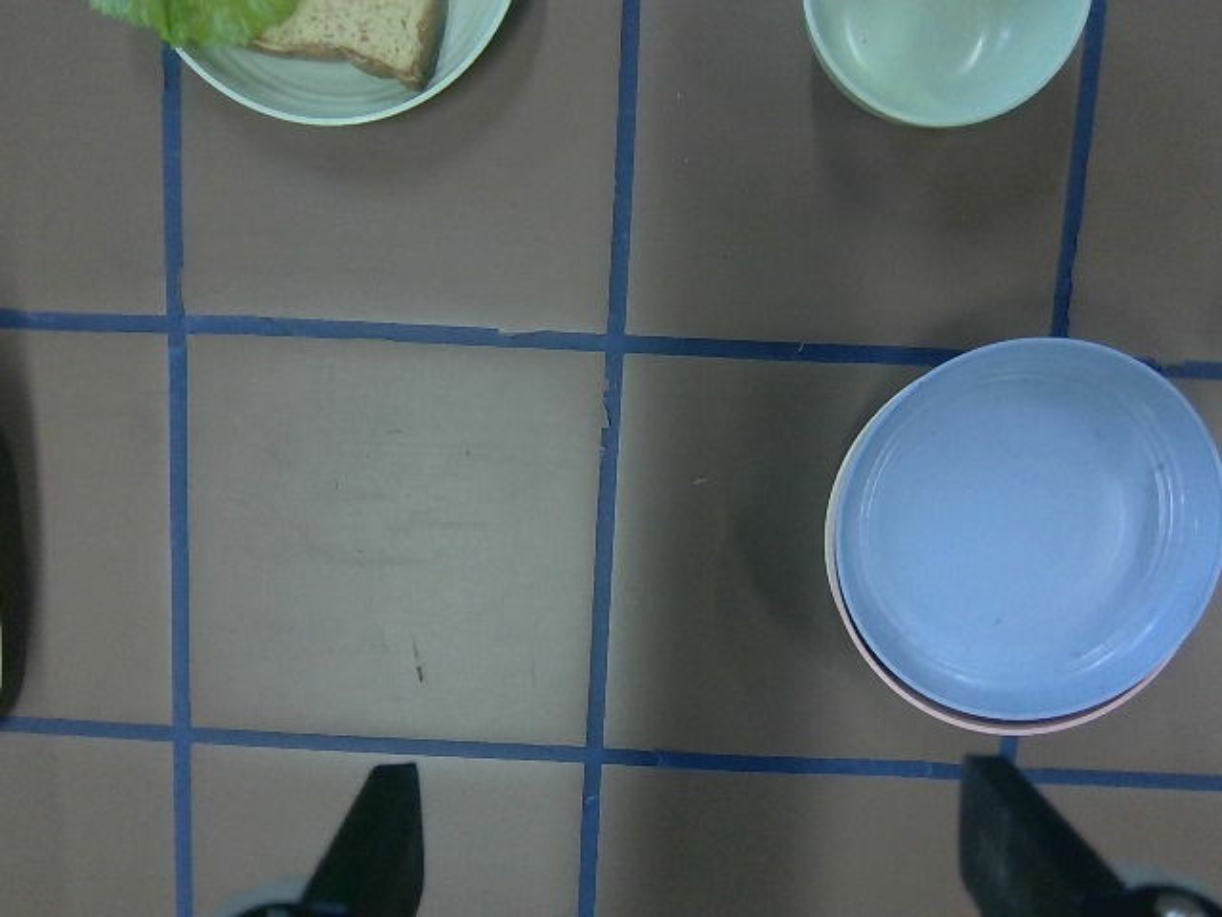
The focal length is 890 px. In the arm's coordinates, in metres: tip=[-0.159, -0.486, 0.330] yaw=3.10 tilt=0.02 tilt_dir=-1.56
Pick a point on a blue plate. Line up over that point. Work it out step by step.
Blue plate: pixel (1028, 511)
Going straight down, the gripper lands at: (643, 509)
Offset right in the image ≈ 0.212 m
Offset up in the image ≈ -0.004 m
Image right, in the arm's axes = (cos(yaw), sin(yaw)) = (cos(3.10), sin(3.10)) = (-0.999, 0.042)
Image up, in the arm's axes = (-sin(yaw), cos(yaw)) = (-0.042, -0.999)
Move = offset right × image right + offset up × image up = 0.212 × (-0.999, 0.042) + (-0.004) × (-0.042, -0.999) = (-0.212, 0.013) m
Goal = tip + move = (-0.159, -0.486) + (-0.212, 0.013) = (-0.371, -0.473) m
Length of the move = √((-0.212)² + 0.013²) = 0.212 m
Lined up already (within 0.02 m)? 0.212 ≥ 0.02, so no
